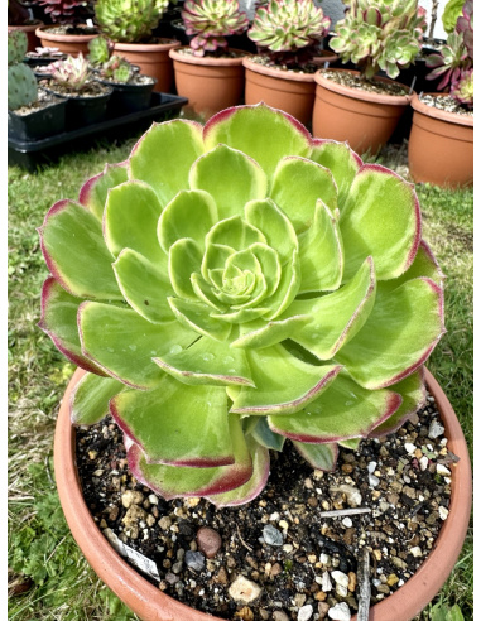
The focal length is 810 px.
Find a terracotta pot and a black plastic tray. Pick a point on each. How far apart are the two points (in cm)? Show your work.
Terracotta pot: at (356, 112), depth ≈ 136.6 cm
Black plastic tray: at (91, 133), depth ≈ 133.7 cm
Offset across the image ≈ 44.6 cm
Depth offset = 136.6 - 133.7 = 2.9 cm
Straight-line distance = √(offset across the image² + depth offset²) = √(44.6² + 2.9²) = 44.7 cm
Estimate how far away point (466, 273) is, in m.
1.119
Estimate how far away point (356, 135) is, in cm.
139.3
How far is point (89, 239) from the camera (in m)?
0.718
